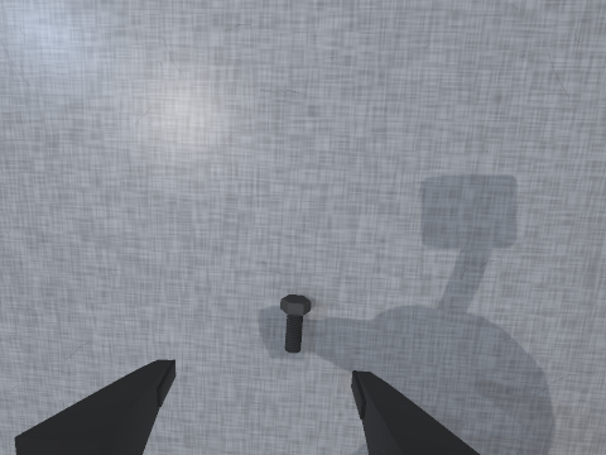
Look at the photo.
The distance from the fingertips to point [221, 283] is 9 cm.
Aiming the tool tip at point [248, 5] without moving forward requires 1 cm to the left and 16 cm up.
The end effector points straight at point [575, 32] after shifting 15 cm to the right and 14 cm up.
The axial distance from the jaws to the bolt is 7 cm.
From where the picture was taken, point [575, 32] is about 19 cm away.
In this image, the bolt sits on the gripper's right.
